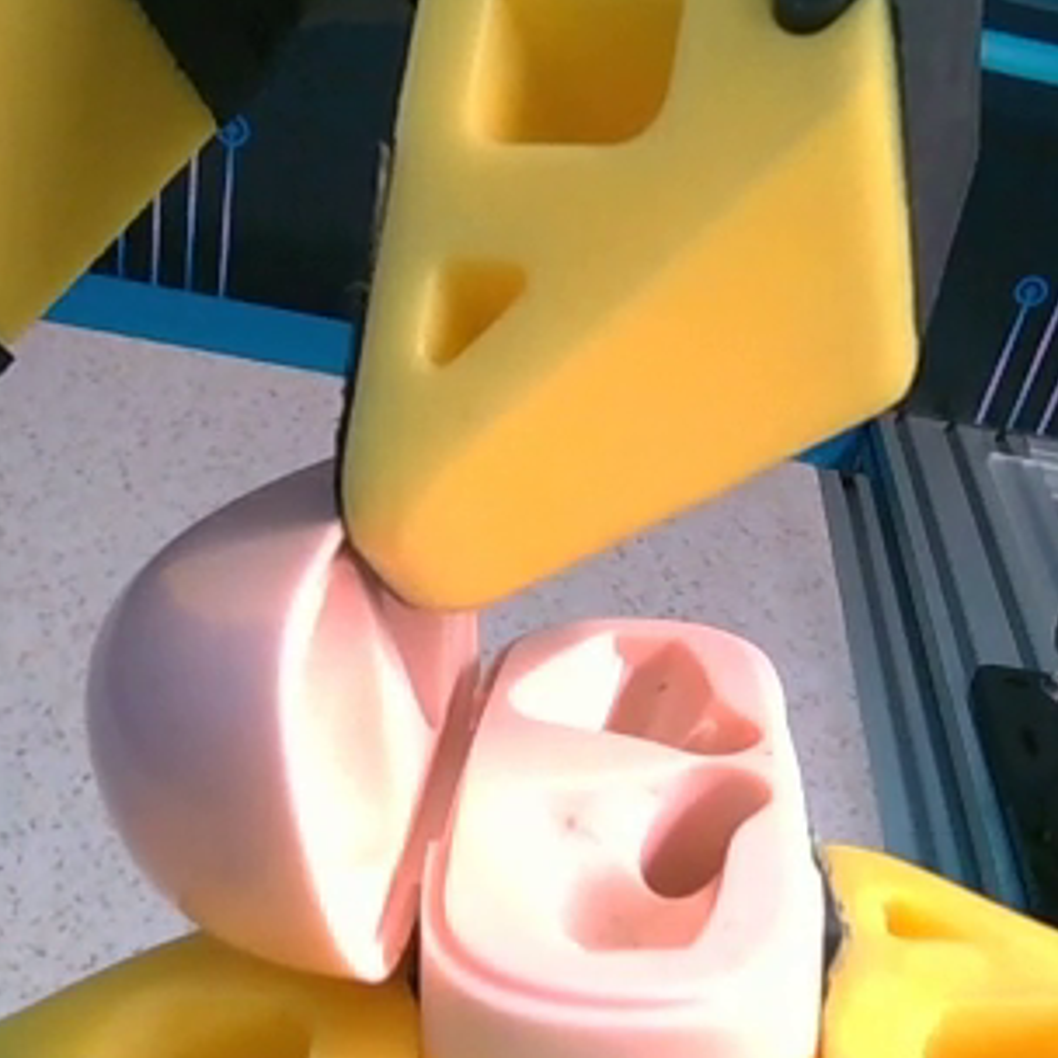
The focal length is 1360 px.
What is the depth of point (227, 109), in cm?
13.9
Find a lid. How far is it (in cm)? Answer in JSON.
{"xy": [269, 701], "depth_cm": 6.2}
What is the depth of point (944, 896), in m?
0.080
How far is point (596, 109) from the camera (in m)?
0.079
